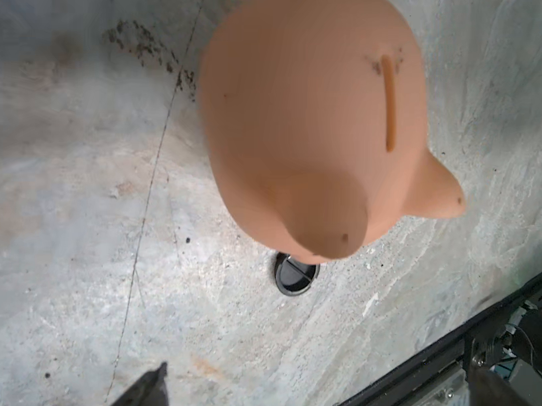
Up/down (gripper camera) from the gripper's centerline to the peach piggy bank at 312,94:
up
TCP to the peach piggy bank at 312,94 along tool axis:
2.1 inches
